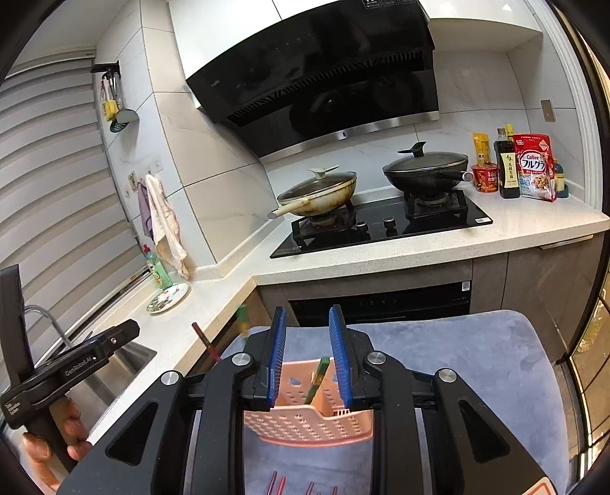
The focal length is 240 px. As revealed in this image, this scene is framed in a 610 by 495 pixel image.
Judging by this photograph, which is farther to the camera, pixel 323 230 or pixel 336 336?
pixel 323 230

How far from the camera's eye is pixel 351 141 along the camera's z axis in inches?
39.58

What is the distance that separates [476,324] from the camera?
1.182 ft

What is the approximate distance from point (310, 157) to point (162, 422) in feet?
3.896

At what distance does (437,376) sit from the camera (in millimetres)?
62

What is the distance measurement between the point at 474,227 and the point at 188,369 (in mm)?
856

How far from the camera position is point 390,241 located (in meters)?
0.660

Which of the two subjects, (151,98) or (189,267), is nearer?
(151,98)

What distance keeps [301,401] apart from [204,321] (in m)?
0.392

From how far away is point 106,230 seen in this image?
2.533ft

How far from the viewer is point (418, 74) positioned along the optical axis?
2.030ft

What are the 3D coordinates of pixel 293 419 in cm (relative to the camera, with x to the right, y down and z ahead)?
(-1.5, 18.9, 22.6)

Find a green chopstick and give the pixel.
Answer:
[316, 380]

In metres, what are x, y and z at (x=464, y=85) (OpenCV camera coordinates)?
(0.719, -0.778, 0.681)

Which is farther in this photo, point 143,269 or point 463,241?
point 143,269

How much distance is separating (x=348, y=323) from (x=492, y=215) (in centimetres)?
60.5

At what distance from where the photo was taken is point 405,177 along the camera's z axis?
671 millimetres

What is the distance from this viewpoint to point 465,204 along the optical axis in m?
0.655
